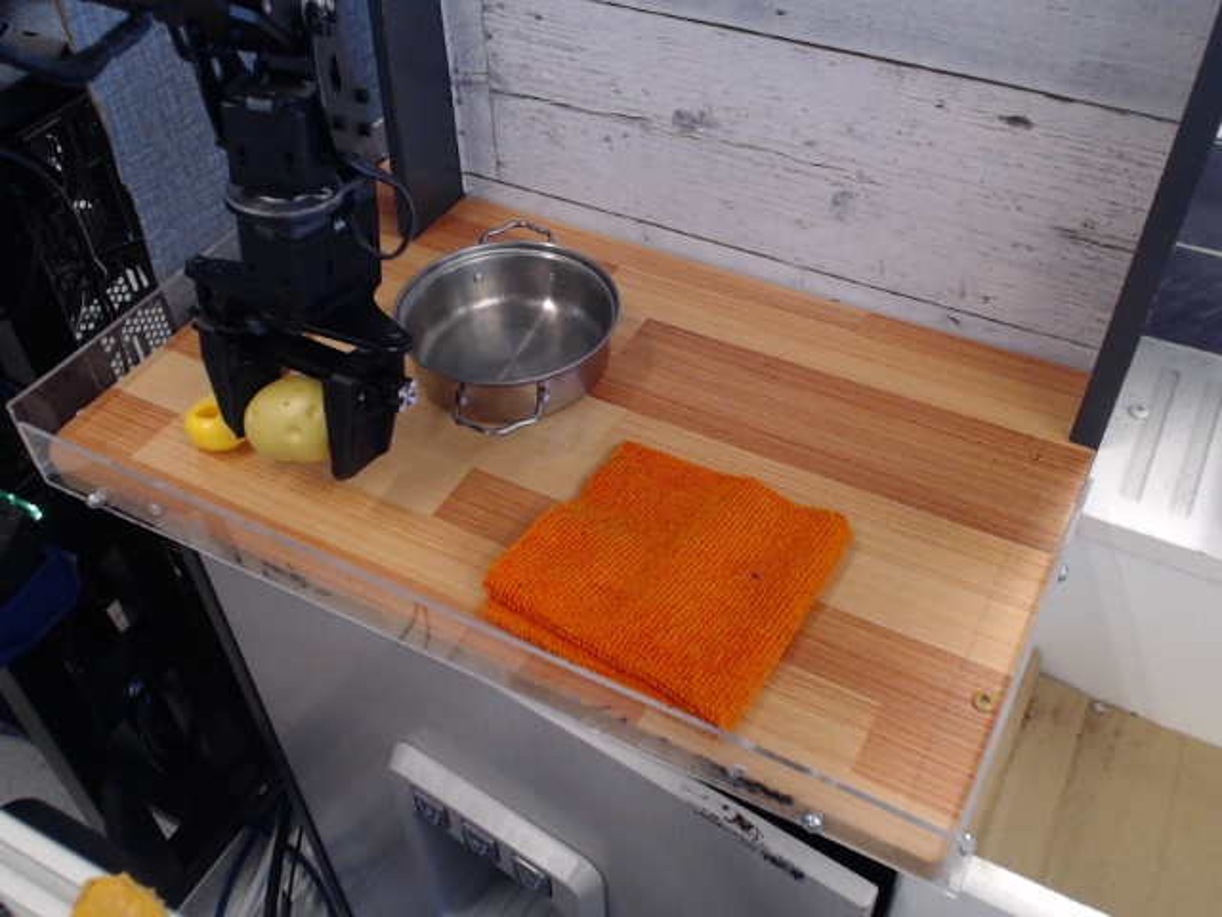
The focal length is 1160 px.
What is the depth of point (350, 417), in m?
0.425
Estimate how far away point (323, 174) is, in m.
0.402
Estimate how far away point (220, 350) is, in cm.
44.4
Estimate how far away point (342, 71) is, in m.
0.384
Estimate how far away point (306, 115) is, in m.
0.379
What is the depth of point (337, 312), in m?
0.426
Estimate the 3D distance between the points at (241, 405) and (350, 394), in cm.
7.0
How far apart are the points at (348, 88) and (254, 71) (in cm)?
3.4
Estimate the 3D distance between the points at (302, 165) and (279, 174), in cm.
0.9
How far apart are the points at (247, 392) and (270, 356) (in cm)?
2.7
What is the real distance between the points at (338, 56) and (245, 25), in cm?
5.1
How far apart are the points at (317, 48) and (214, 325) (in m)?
0.125
